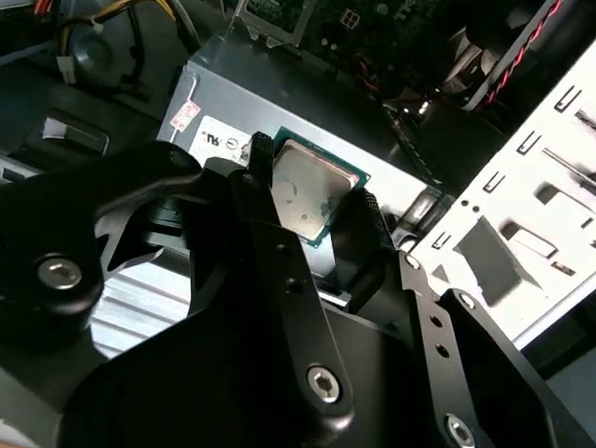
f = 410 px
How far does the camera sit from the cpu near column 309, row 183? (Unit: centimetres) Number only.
14.7
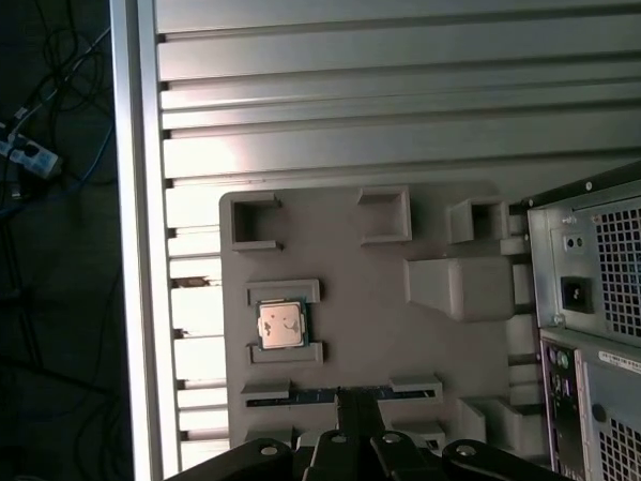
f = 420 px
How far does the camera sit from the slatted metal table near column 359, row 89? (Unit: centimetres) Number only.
34.3
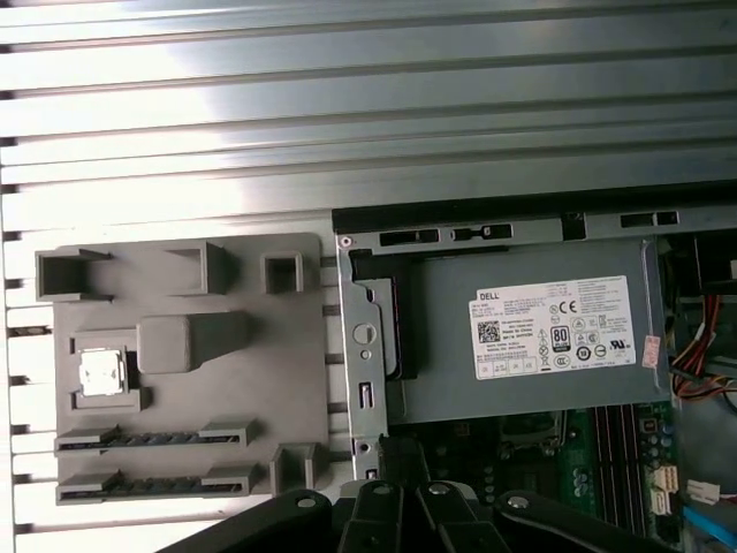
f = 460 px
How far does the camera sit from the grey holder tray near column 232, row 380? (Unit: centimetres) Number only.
36.6
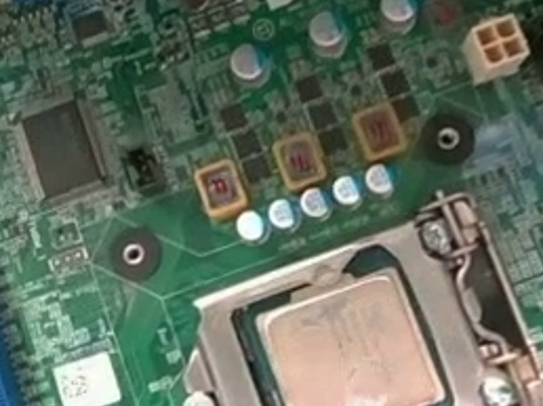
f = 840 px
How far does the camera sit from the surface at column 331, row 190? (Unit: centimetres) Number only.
18.4
